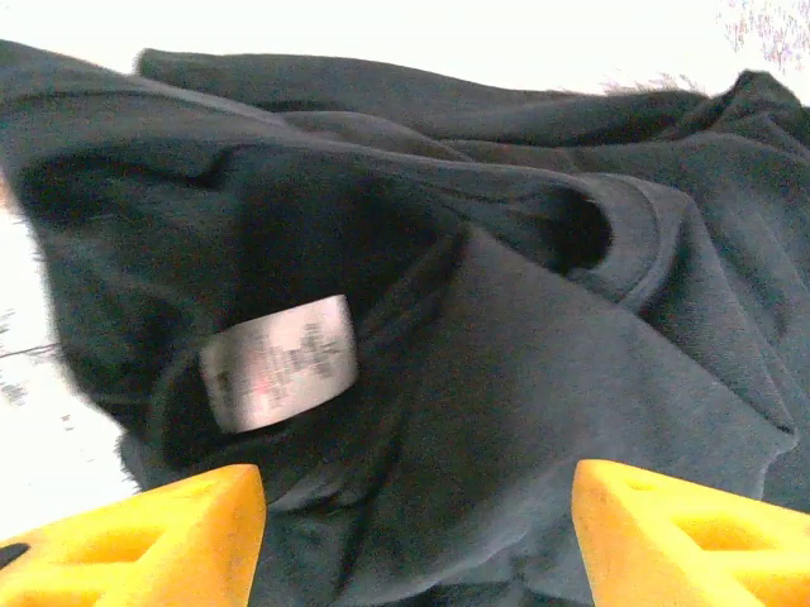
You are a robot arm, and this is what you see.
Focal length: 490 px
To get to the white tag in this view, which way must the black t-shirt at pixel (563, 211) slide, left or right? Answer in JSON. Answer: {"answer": "left"}
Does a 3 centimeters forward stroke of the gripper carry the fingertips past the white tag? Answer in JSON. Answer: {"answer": false}
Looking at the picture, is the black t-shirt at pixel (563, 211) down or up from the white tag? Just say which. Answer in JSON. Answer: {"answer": "up"}
